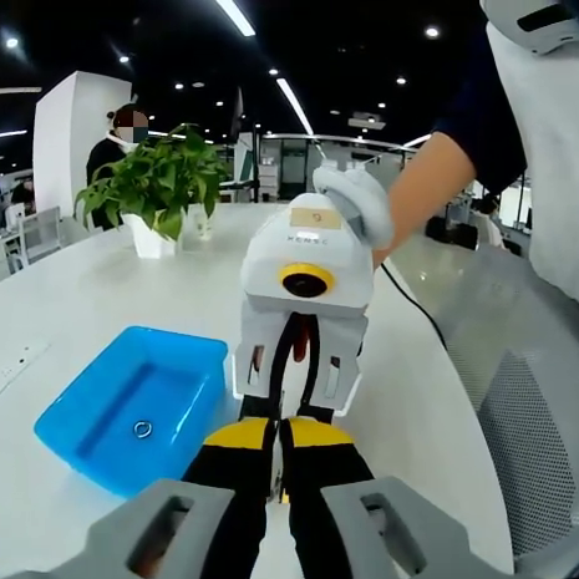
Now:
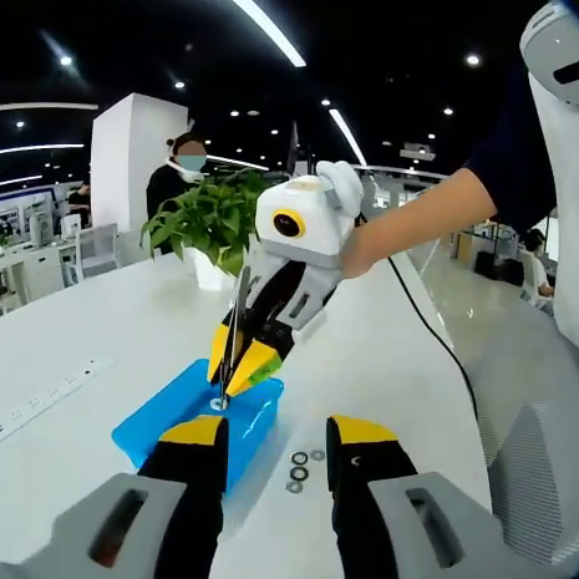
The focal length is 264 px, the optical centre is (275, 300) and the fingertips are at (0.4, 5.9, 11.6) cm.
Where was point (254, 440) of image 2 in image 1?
[200, 416]
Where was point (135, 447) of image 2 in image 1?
[63, 440]
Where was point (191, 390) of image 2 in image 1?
[125, 363]
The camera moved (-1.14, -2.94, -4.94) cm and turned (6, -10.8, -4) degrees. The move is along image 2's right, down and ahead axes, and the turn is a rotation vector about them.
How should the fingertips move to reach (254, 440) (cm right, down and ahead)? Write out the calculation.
Same point in image 1: (200, 416)
Lens distortion: too large to triangulate
Depth ≈ 24.5 cm
Right of the camera ≈ -2.2 cm
Down from the camera ≈ 14.5 cm
Offset = (right, down, depth) − fingertips = (-2.2, 14.5, 24.5) − (0.4, 5.9, 11.6) = (-2.6, 8.6, 12.9) cm
Is that point where the fingertips would close? no
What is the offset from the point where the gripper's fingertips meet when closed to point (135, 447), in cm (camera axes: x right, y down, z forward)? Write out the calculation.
Same point in image 1: (63, 440)
Lens distortion: too large to triangulate
Depth ≈ 21.8 cm
Right of the camera ≈ -14.9 cm
Down from the camera ≈ 15.7 cm
Offset = (right, down, depth) − fingertips = (-14.9, 15.7, 21.8) − (0.4, 5.9, 11.6) = (-15.3, 9.8, 10.2) cm
Is that point where the fingertips would close? no
